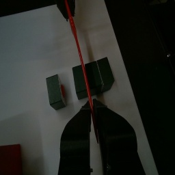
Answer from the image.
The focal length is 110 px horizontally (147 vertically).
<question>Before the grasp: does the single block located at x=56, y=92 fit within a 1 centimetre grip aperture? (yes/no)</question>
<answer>No</answer>
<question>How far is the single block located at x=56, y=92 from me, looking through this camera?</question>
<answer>Approx. 17 centimetres</answer>
